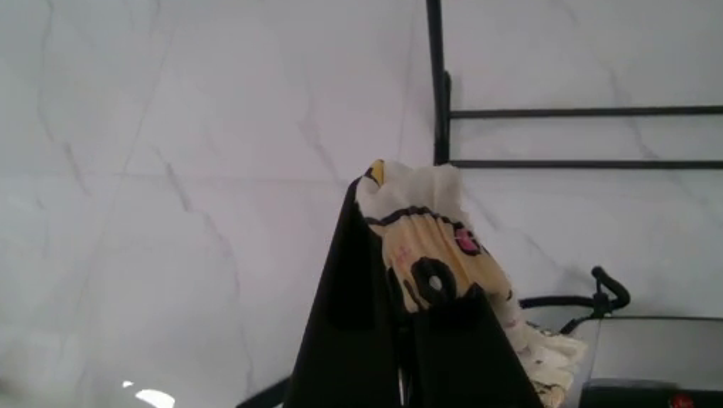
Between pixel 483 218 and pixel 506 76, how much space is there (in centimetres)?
40.8

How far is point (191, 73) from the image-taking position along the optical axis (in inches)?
54.93

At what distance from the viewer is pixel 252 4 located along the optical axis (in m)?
1.466

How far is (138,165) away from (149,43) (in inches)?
17.79

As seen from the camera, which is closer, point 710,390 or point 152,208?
point 710,390

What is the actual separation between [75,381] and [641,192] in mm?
1385

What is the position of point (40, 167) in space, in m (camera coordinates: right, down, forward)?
(-0.973, -0.112, 1.347)

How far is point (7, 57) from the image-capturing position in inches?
60.86

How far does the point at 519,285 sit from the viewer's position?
3.329 feet

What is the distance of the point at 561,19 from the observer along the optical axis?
1261 millimetres

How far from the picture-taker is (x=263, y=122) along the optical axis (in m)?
1.286

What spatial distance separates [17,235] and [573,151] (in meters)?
1.506

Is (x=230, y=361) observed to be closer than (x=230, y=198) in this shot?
Yes

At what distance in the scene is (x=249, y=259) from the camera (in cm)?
113.2

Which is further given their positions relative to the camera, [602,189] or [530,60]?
[530,60]

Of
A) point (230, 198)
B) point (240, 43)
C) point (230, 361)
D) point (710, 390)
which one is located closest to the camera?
point (710, 390)

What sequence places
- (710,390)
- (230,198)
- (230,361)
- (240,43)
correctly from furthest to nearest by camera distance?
(240,43), (230,198), (230,361), (710,390)

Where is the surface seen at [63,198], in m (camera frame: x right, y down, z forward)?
(-0.863, -0.016, 1.291)

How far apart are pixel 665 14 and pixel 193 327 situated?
56.52 inches

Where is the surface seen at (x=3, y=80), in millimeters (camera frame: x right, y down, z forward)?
(-1226, -424, 1509)

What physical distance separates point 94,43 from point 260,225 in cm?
94.7

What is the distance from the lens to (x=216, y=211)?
120.0 cm

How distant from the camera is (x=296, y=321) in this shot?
1050 millimetres
